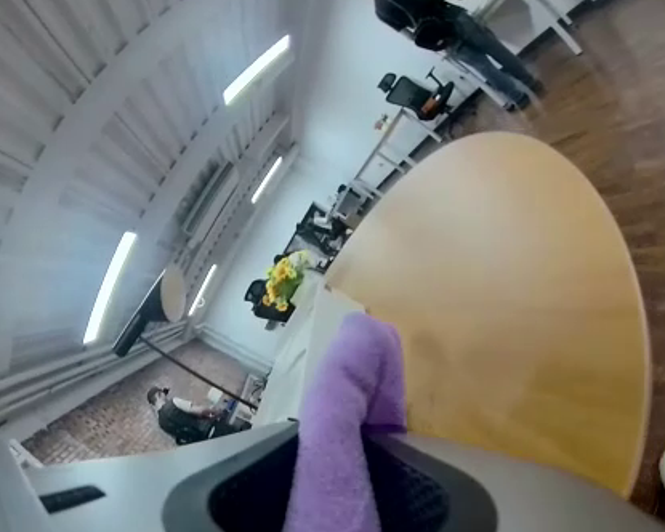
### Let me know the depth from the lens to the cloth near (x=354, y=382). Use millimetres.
~93 millimetres

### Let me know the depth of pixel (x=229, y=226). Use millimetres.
~5042 millimetres

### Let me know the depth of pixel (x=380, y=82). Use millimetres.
~3006 millimetres

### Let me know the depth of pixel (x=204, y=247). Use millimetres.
~4654 millimetres

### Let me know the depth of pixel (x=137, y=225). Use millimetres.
~2796 millimetres

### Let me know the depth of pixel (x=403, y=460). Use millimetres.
~62 millimetres

